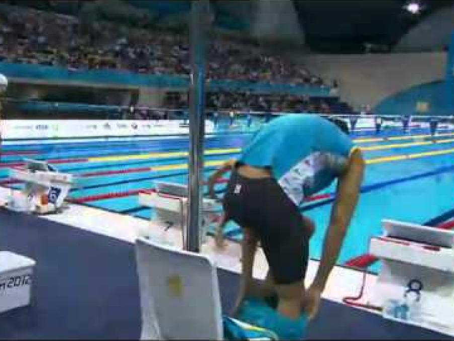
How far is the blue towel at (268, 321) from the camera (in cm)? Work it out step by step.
Edge pixels: (242, 304), (305, 332)
Physical span: about 23.0 cm
Span in the image = sqrt((305 - 242)^2 + (332 - 304)^2) = 69 px
Focal length: about 580 px
Depth = focal length * physical span / span in the image = 580 * 23.0 / 69 = 193.3 cm
